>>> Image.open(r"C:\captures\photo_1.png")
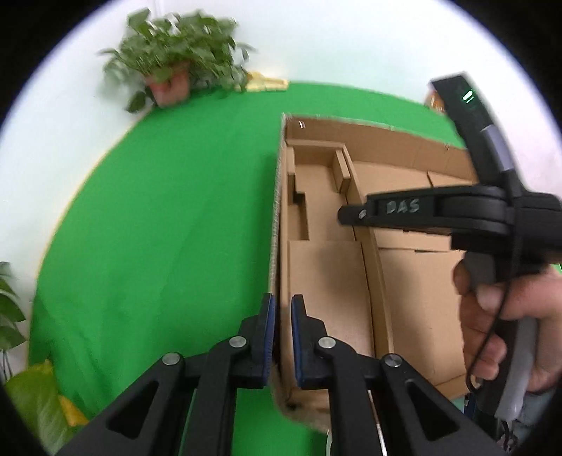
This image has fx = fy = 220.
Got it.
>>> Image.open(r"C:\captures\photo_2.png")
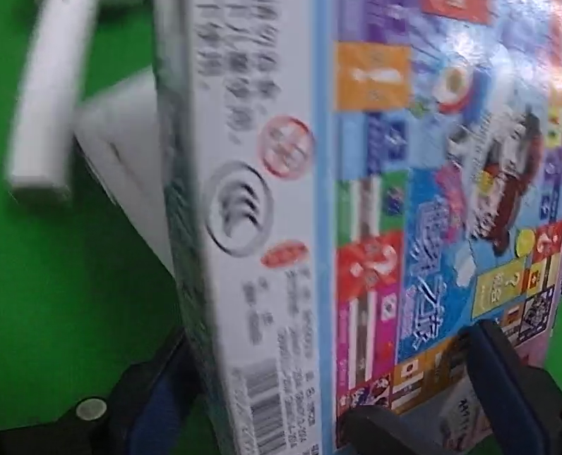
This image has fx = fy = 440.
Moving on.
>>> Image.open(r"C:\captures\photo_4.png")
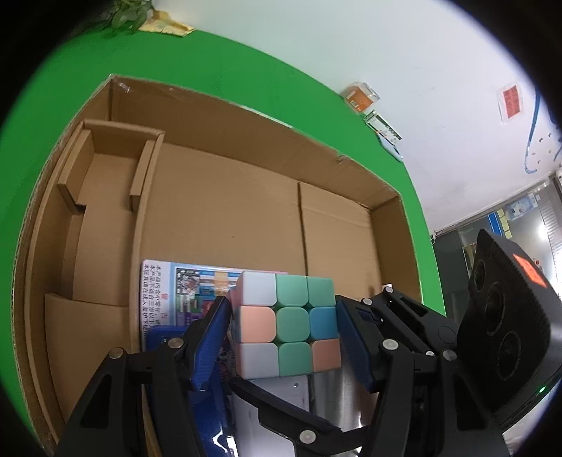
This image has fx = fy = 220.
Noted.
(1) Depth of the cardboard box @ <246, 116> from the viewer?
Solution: Roughly 19.0 centimeters from the viewpoint.
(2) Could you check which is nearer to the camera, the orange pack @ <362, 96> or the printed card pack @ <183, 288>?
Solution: The printed card pack is nearer.
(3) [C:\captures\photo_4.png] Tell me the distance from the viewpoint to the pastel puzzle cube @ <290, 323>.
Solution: Somewhere near 10.1 centimeters.
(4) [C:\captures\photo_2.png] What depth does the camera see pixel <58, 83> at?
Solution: It's 14.1 centimeters away.
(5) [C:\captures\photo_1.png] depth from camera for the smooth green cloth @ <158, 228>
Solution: Roughly 26.9 centimeters.
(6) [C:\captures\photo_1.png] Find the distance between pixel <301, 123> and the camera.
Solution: Roughly 25.3 centimeters.
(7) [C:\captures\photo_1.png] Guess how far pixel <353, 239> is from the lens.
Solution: The camera is 20.7 centimeters from pixel <353, 239>.
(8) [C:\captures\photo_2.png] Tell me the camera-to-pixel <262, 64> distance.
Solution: 6.1 centimeters or so.
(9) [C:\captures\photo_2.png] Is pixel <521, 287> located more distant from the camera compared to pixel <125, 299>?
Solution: no
